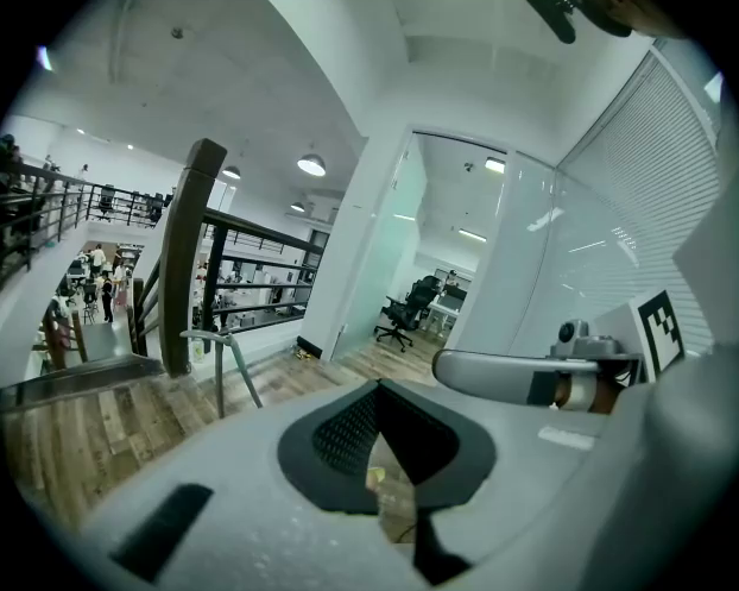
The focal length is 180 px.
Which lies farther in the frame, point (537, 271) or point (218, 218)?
point (537, 271)

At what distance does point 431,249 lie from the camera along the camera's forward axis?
490.8 centimetres

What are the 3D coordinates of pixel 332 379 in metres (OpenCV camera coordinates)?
(-0.315, 0.708, 1.414)

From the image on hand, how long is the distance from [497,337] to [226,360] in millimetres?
1950

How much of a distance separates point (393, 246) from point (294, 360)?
5.088 ft

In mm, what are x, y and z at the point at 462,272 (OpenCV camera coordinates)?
(2618, -634, 4681)

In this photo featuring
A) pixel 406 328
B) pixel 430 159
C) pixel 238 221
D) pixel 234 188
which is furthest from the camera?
pixel 234 188

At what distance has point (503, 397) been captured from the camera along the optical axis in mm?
80

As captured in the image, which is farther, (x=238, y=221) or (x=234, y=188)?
(x=234, y=188)

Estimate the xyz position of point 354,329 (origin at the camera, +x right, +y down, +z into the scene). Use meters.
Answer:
(-0.157, 0.366, 1.882)

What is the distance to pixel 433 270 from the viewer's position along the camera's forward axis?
16.167ft

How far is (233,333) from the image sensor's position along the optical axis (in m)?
1.162

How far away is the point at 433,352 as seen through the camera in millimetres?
2908

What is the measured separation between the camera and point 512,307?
1146 millimetres

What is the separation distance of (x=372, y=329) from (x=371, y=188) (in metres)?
1.746

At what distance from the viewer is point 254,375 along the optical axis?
1.105 m

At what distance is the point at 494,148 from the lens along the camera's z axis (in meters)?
1.101

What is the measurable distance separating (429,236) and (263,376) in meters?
5.118

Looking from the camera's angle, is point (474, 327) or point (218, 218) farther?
point (474, 327)

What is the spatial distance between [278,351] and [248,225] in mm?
1067

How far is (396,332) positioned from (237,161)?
6084mm

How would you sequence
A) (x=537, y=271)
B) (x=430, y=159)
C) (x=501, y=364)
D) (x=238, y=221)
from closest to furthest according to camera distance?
(x=501, y=364) → (x=238, y=221) → (x=537, y=271) → (x=430, y=159)

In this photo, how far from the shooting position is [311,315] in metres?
1.652
